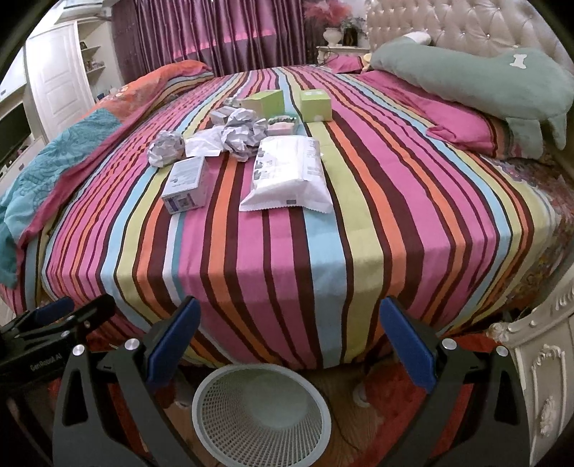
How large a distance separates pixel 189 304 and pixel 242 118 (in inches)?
10.25

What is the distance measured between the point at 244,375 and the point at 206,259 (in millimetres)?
359

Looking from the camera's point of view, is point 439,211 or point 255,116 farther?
point 255,116

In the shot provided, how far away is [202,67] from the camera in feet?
3.585

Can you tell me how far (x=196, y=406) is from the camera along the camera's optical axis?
0.283 m

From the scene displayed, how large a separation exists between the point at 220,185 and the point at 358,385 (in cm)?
58.9

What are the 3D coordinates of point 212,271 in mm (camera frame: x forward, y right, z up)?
(197, -75, -35)

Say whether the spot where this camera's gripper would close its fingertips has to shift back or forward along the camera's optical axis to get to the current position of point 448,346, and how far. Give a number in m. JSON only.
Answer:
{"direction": "back", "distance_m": 0.069}

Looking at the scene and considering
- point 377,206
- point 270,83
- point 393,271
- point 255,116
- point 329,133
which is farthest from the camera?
point 270,83

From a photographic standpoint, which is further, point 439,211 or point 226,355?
point 226,355

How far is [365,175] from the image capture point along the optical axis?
10.05 inches

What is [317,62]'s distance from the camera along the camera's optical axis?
203.3cm

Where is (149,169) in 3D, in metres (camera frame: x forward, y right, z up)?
(0.338, -0.267, 0.123)

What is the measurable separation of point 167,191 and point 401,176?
28.7 cm

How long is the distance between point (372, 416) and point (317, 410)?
278mm

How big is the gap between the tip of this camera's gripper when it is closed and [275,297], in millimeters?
77

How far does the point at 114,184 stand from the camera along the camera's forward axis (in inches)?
13.15

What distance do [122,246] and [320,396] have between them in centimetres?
37.3

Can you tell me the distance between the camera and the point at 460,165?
0.266 metres

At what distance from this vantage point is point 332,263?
7.61 inches

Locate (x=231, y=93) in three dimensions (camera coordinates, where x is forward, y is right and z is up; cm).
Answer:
(63.8, -21.1, 49.4)

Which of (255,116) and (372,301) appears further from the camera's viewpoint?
(255,116)

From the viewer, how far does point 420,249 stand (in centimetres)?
19.0

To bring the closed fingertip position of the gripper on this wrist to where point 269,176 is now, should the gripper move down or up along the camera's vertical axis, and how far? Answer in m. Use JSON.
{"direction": "up", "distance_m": 0.095}

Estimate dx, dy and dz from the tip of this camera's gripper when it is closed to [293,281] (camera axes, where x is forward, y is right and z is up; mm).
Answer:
(66, 0, -5)

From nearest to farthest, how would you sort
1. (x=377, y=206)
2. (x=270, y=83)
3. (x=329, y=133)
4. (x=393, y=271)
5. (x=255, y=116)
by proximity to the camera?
(x=393, y=271)
(x=377, y=206)
(x=255, y=116)
(x=329, y=133)
(x=270, y=83)

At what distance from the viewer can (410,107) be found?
1.490 feet
